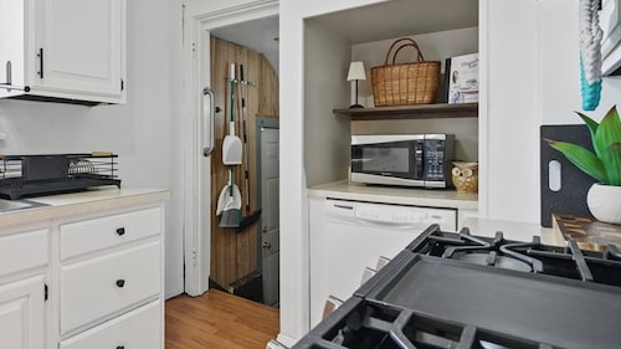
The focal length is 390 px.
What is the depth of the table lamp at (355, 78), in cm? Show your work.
Edge pixels: (356, 61), (356, 108)
Actual size ≈ 28.4 cm
Size in pixels = 108 − 61 = 47 px
Depth = focal length × actual size / size in pixels = 390 × 28.4 / 47 = 235.7 cm
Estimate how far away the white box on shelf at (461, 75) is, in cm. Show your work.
Edge pixels: (463, 54), (463, 103)
Actual size ≈ 24.7 cm
Size in pixels = 103 − 54 = 49 px
Depth = focal length × actual size / size in pixels = 390 × 24.7 / 49 = 196.6 cm
